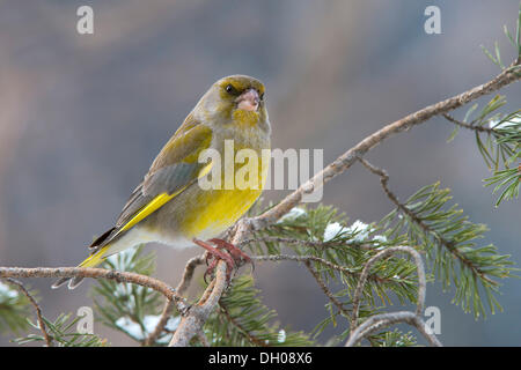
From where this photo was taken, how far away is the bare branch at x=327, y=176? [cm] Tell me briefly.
Estimated at 41.1 cm.
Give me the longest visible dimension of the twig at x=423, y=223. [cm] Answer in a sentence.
I'd say 9.7 cm.
